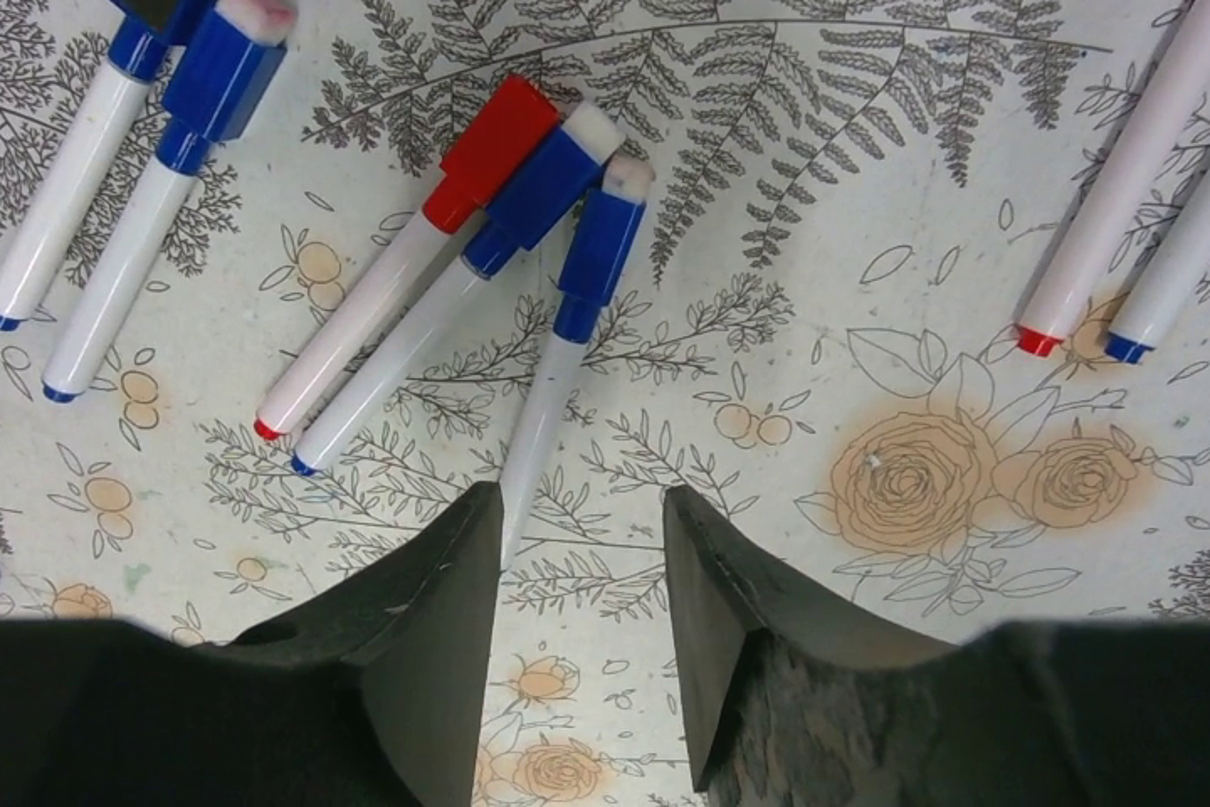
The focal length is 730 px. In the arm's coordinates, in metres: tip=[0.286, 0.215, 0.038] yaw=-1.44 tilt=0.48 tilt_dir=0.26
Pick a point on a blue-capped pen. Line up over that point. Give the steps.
Blue-capped pen: pixel (612, 217)
Going straight down, the gripper lands at: (593, 430)
Offset right in the picture ≈ 0.005 m
Offset up in the picture ≈ 0.054 m
Picture right, in the arm's axes = (cos(yaw), sin(yaw)) = (cos(-1.44), sin(-1.44)) = (0.130, -0.991)
Picture up, in the arm's axes = (-sin(yaw), cos(yaw)) = (0.991, 0.130)
Move = offset right × picture right + offset up × picture up = 0.005 × (0.130, -0.991) + 0.054 × (0.991, 0.130) = (0.054, 0.002) m
New position = tip + move = (0.286, 0.215) + (0.054, 0.002) = (0.340, 0.217) m
Length of the move = √(0.054² + 0.002²) = 0.054 m
Lined up before the move (within 0.02 m)? 0.054 ≥ 0.02, so no
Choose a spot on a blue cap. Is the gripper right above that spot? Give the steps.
Blue cap: pixel (226, 71)
Going straight down, the gripper lands at: (593, 430)
Offset right in the picture ≈ -0.072 m
Offset up in the picture ≈ 0.083 m
Picture right, in the arm's axes = (cos(yaw), sin(yaw)) = (cos(-1.44), sin(-1.44)) = (0.130, -0.991)
Picture up, in the arm's axes = (-sin(yaw), cos(yaw)) = (0.991, 0.130)
Move = offset right × picture right + offset up × picture up = -0.072 × (0.130, -0.991) + 0.083 × (0.991, 0.130) = (0.073, 0.082) m
New position = tip + move = (0.286, 0.215) + (0.073, 0.082) = (0.359, 0.297) m
Length of the move = √(0.073² + 0.082²) = 0.110 m
Lined up (within 0.02 m)? 0.110 ≥ 0.02, so no
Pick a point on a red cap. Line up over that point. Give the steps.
Red cap: pixel (518, 116)
Going straight down, the gripper lands at: (593, 430)
Offset right in the picture ≈ -0.014 m
Offset up in the picture ≈ 0.073 m
Picture right, in the arm's axes = (cos(yaw), sin(yaw)) = (cos(-1.44), sin(-1.44)) = (0.130, -0.991)
Picture up, in the arm's axes = (-sin(yaw), cos(yaw)) = (0.991, 0.130)
Move = offset right × picture right + offset up × picture up = -0.014 × (0.130, -0.991) + 0.073 × (0.991, 0.130) = (0.071, 0.023) m
New position = tip + move = (0.286, 0.215) + (0.071, 0.023) = (0.357, 0.238) m
Length of the move = √(0.071² + 0.023²) = 0.075 m
Lined up before the move (within 0.02 m)? 0.075 ≥ 0.02, so no
